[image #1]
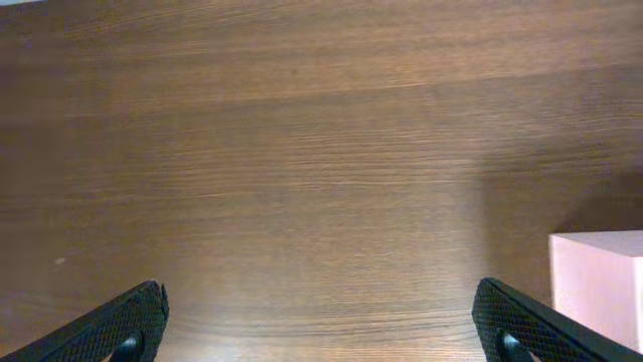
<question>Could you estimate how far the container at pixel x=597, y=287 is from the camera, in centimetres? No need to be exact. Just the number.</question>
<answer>26</answer>
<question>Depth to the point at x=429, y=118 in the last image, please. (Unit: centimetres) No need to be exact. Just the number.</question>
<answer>35</answer>
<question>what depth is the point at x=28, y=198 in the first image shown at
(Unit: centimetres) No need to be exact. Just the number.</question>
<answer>41</answer>
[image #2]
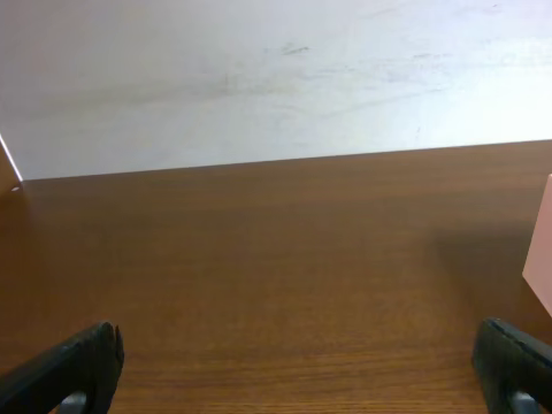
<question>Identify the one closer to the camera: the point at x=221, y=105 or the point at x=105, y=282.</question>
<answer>point at x=105, y=282</answer>
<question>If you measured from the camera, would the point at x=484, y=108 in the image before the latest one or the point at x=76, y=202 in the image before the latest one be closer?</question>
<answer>point at x=484, y=108 in the image before the latest one</answer>
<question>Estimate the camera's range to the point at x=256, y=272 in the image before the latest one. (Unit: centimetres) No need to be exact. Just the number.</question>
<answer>37</answer>
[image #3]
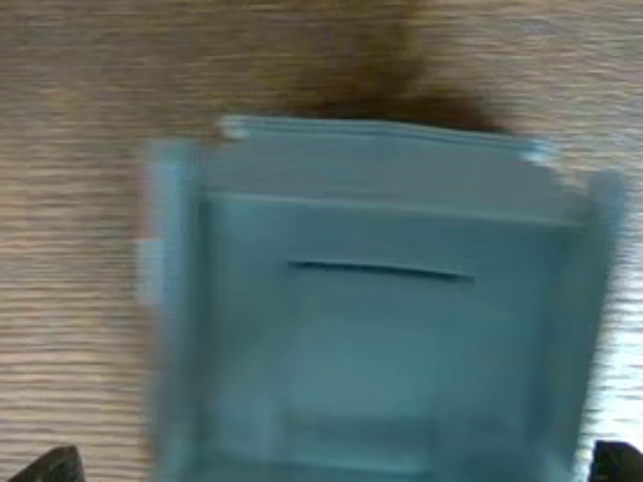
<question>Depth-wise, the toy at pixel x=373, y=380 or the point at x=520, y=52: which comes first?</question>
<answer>toy at pixel x=373, y=380</answer>
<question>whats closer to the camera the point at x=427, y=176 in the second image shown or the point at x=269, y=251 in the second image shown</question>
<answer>point at x=269, y=251 in the second image shown</answer>
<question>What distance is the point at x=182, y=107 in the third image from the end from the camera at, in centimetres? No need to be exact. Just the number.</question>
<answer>38</answer>
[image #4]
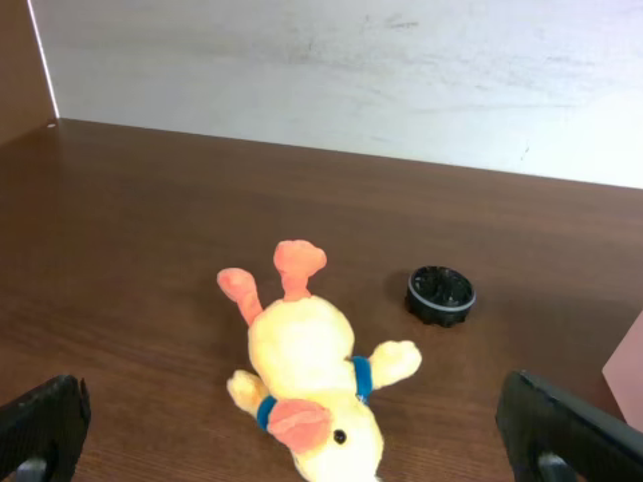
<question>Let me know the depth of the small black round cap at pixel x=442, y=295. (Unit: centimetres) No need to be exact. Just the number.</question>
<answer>36</answer>
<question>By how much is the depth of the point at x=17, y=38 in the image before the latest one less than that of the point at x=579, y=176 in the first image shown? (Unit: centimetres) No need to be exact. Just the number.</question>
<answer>19</answer>
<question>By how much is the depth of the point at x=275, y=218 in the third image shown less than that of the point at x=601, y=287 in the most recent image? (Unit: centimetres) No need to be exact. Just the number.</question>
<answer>33</answer>
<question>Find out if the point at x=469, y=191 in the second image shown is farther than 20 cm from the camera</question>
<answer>yes</answer>
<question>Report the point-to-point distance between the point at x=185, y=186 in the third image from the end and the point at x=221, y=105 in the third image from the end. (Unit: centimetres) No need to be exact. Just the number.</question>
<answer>14</answer>
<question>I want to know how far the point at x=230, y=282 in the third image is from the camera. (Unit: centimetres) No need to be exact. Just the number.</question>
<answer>8</answer>
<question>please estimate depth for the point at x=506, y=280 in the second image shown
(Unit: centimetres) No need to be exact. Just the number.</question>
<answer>32</answer>
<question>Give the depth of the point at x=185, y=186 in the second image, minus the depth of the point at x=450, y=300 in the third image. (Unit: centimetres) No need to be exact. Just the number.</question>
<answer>51</answer>
